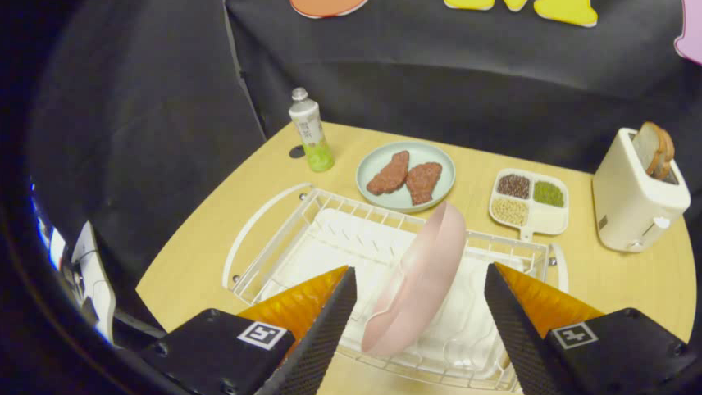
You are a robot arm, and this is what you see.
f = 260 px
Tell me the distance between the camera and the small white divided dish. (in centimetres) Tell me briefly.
Somewhere near 42.1 cm.
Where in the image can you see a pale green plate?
(376, 165)
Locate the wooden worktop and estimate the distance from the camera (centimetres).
(630, 276), 24.6 cm
